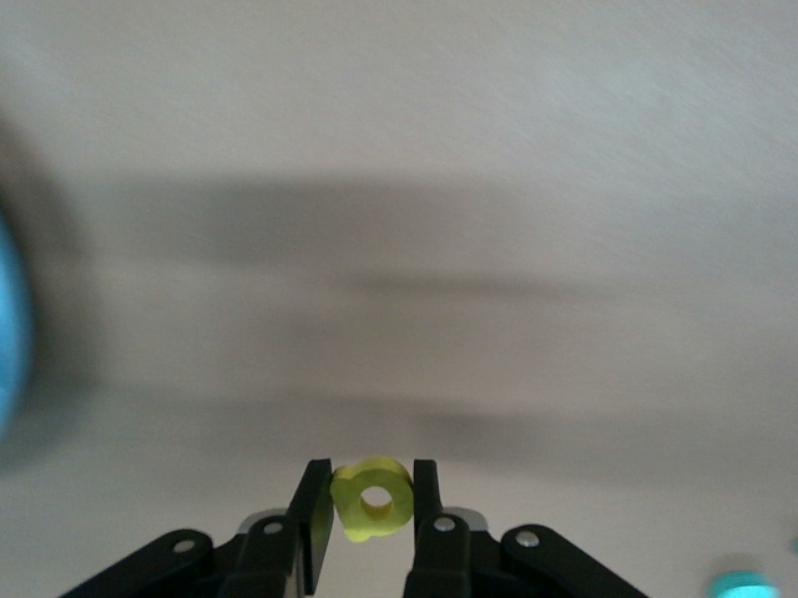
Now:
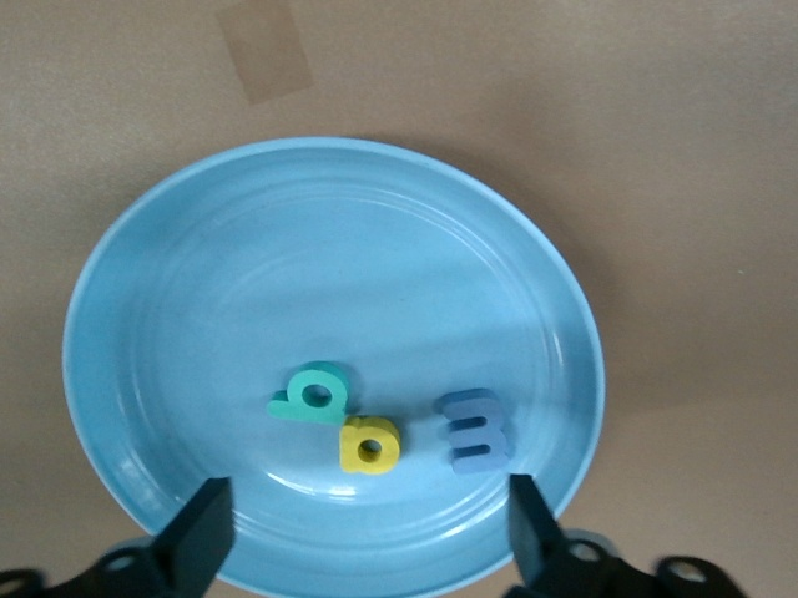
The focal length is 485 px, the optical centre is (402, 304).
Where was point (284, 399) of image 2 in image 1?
out of view
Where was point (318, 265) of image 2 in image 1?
out of view
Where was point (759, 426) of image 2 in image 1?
[234, 407]
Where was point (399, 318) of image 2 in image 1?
out of view
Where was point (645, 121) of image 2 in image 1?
[77, 55]
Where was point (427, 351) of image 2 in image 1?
out of view
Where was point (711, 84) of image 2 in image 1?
[134, 30]
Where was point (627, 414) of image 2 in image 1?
[103, 363]
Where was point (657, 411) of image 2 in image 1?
[132, 367]
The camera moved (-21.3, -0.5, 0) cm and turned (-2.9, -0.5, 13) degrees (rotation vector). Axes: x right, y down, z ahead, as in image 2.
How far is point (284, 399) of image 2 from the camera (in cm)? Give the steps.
In image 1: out of view, so can't triangulate
Estimated depth ≈ 19.5 cm
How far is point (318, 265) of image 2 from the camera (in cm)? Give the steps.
In image 1: out of view, so can't triangulate
Estimated depth ≈ 17.9 cm
